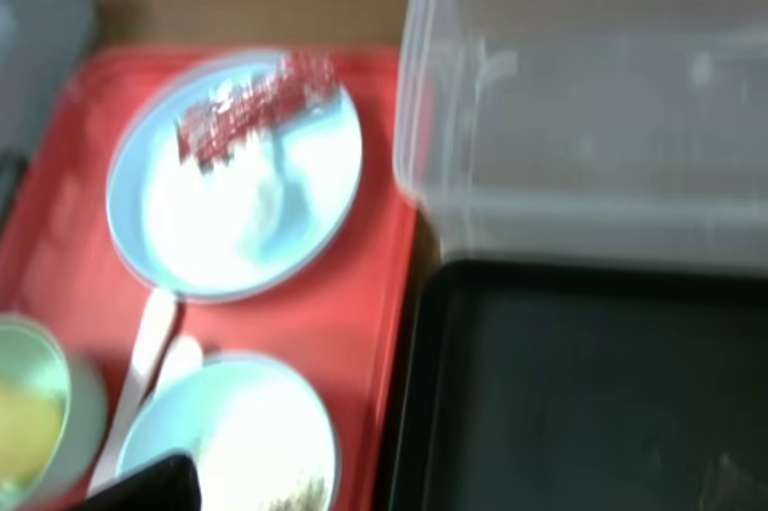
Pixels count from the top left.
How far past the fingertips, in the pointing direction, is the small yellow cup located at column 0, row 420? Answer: 15.3 cm
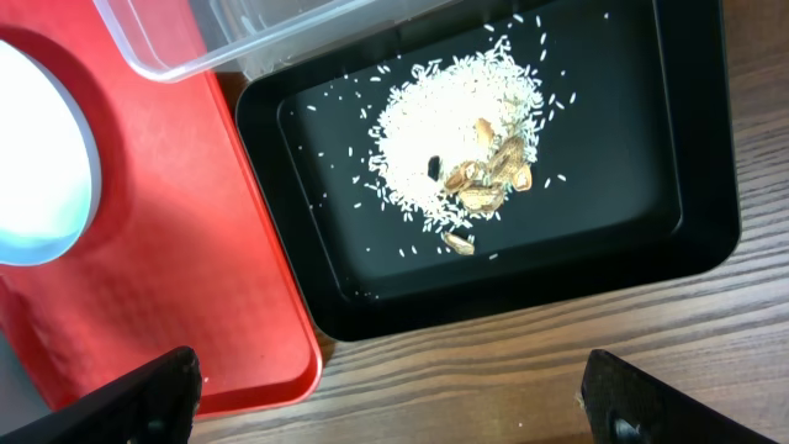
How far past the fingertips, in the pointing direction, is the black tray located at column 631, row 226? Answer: 17.2 cm
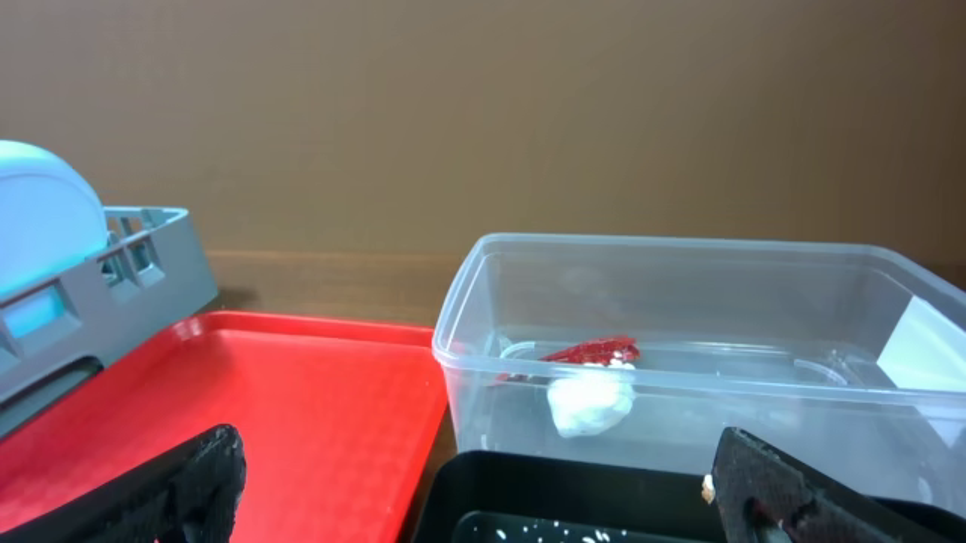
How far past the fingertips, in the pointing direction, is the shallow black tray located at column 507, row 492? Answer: 13.6 cm
